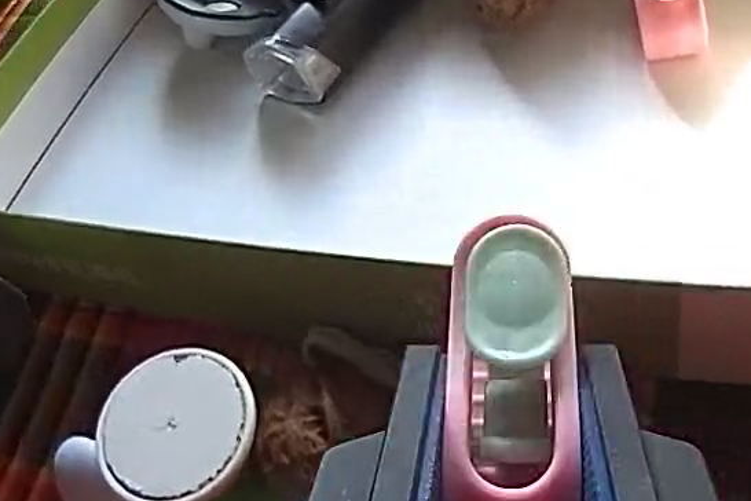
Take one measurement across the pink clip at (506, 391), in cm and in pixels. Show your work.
Physical size ≈ 1.7 cm
Endpoints: (445, 392), (578, 390)
Size in the image = √((578 − 445)² + (392 − 390)²) = 133 px
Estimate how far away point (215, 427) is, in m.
0.142
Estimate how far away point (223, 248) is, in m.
0.163
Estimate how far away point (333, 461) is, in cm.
9.2
